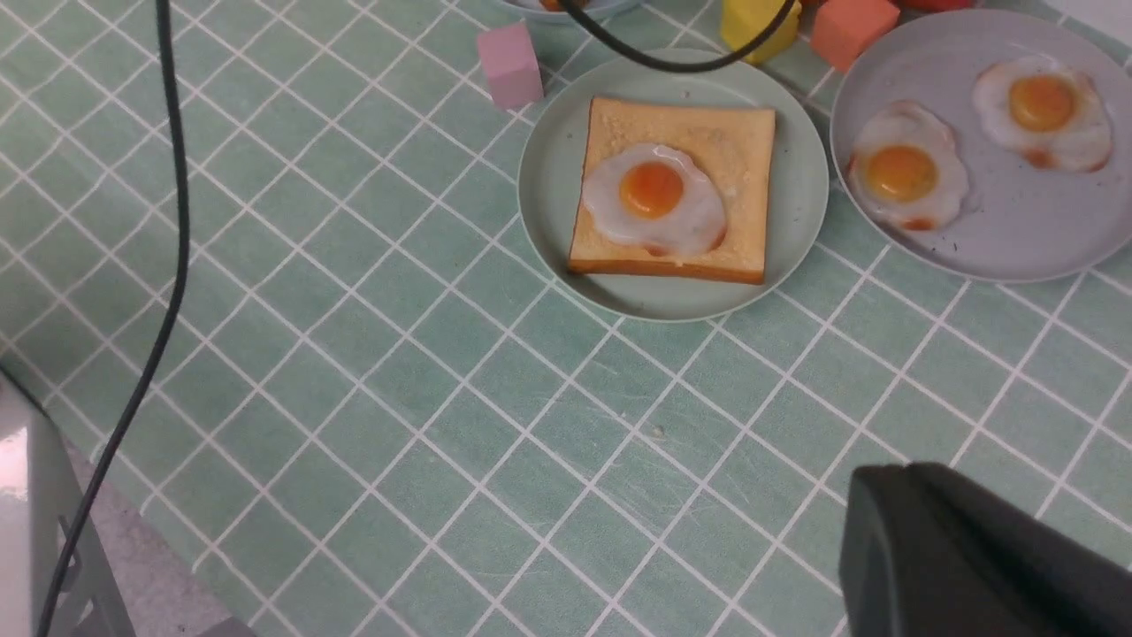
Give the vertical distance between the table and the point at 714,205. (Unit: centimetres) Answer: 2 cm
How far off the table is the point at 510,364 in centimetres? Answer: 0 cm
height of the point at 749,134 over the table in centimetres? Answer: 2 cm
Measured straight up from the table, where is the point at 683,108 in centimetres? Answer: 2 cm
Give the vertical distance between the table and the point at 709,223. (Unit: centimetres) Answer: 2 cm
